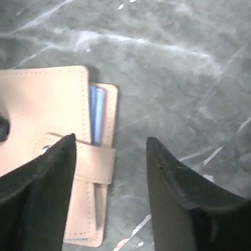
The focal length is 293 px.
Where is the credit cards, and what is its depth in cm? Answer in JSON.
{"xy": [97, 114], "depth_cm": 18.1}
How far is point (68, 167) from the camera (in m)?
0.130
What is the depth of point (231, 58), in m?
0.189
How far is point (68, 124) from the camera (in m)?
0.180
